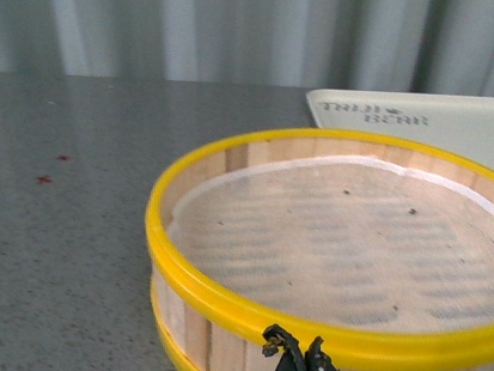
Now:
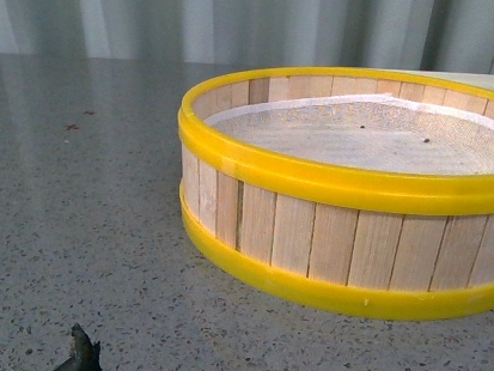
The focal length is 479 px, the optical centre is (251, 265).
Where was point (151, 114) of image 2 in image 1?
[128, 158]
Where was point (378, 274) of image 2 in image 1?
out of view
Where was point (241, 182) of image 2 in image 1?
[209, 321]
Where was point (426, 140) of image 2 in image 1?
[412, 211]
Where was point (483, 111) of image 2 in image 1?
[472, 185]
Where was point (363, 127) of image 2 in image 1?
[346, 192]
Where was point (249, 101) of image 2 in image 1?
[227, 169]
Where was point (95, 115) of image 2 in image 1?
[69, 161]
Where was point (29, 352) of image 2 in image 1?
out of view
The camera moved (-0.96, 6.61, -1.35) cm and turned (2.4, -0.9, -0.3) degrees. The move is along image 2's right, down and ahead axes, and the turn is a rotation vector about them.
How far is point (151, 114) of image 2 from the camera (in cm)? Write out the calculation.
Match in image 1: (128, 158)
Lens distortion: small
Corrected for the turn = (128, 158) rotated by (-2.4, 0.9, 0.3) degrees = (137, 179)
Parallax in y = 179 - 114 = 65 px
Pixels from centre = 179 - 265 = -86 px
Depth = (focal length · move down - pixels from centre · move ahead) / parallax = (479 · 6.61 - (-86) · (-1.35)) / 65 = (3166.19 - 116.1) / 65 = 3050.09 / 65 = 46.9 cm
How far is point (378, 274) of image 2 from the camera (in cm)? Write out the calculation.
Match in image 1: out of view, so can't triangulate
Depth by eye ≈ 19.9 cm
